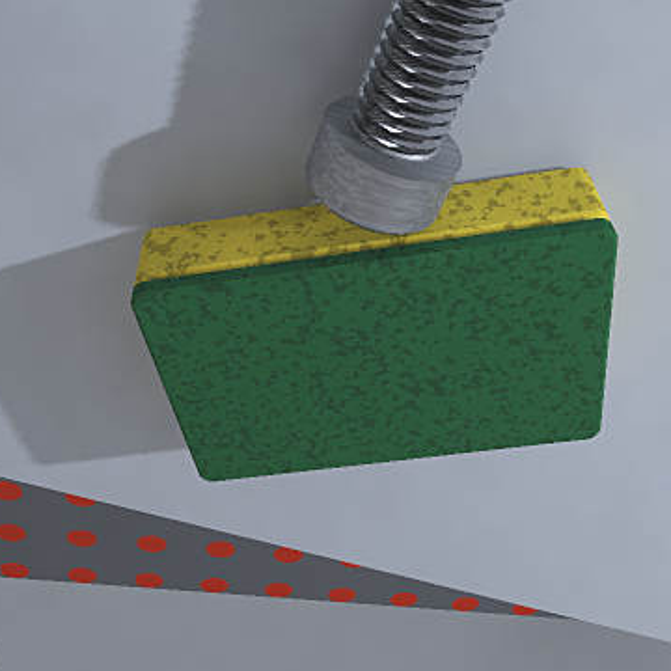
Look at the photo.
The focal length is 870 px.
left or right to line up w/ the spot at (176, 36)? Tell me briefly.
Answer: Left, judging by the image.
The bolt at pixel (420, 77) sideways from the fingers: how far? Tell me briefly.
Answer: 12 mm to the right, more or less.
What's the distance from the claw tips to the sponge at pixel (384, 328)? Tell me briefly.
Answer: It measures 99 mm.
